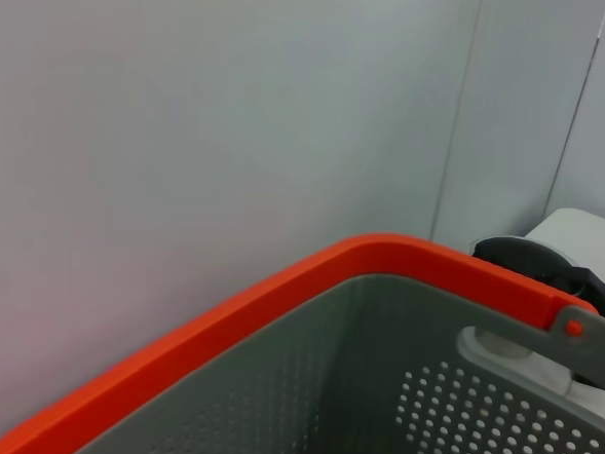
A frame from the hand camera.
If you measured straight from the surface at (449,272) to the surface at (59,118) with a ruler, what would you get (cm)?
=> approx. 22 centimeters
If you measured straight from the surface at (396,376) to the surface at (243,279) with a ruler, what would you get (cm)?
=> approx. 12 centimeters
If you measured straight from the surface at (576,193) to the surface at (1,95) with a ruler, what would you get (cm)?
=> approx. 75 centimeters
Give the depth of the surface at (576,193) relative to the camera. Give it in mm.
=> approx. 811 millimeters
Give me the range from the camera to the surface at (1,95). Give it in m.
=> approx. 0.21 meters
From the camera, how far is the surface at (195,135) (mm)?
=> approx. 289 millimeters
